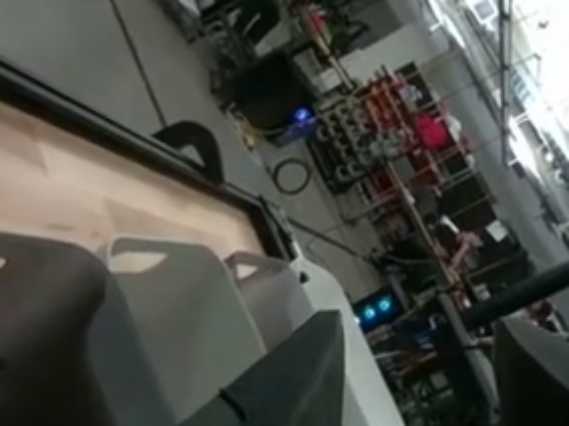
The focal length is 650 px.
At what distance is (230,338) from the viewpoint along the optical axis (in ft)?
1.372

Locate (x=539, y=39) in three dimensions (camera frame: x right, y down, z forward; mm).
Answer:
(1688, -1151, 4150)

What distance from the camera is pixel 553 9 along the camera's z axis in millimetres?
4042

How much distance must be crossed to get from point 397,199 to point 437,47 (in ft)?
3.613

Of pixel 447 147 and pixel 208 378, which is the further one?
pixel 447 147

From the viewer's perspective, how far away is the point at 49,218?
0.483 m

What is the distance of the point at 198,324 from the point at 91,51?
2.286 m

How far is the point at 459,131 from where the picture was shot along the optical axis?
13.970 ft

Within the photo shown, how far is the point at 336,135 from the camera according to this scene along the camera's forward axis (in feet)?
13.578

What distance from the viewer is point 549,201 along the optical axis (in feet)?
14.137

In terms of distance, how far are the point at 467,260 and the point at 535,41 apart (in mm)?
1531

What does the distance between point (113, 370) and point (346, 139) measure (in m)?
3.901

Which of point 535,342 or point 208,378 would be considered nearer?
point 535,342

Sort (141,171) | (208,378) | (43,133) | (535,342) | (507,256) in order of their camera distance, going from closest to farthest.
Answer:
(535,342)
(208,378)
(43,133)
(141,171)
(507,256)

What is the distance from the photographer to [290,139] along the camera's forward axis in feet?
13.034

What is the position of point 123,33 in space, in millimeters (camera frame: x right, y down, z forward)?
(-667, -758, 2856)

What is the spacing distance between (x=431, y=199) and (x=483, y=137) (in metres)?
0.630

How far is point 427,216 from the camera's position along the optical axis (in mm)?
4150

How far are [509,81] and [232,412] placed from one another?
4539 millimetres

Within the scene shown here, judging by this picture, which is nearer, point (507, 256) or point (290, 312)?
point (290, 312)

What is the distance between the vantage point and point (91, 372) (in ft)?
0.992

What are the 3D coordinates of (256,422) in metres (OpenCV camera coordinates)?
(-0.003, 0.022, 0.068)

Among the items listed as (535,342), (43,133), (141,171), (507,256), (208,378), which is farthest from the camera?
(507,256)
